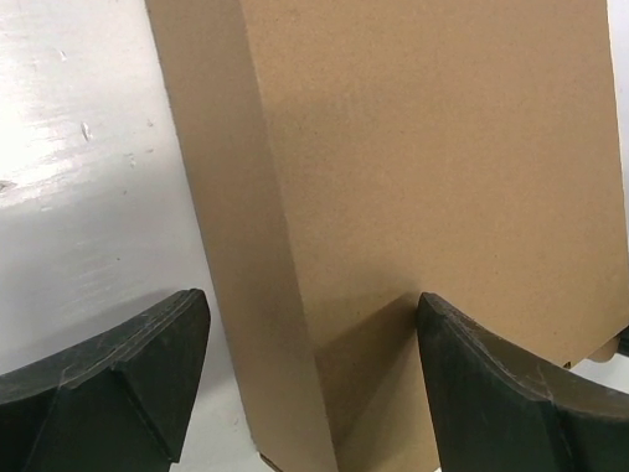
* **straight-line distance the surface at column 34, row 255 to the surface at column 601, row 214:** 21.6 centimetres
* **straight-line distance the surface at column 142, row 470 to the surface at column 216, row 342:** 7.8 centimetres
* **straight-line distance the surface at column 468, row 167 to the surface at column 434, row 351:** 6.7 centimetres
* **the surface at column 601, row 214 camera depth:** 20.5 centimetres
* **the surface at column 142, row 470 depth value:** 9.8 centimetres
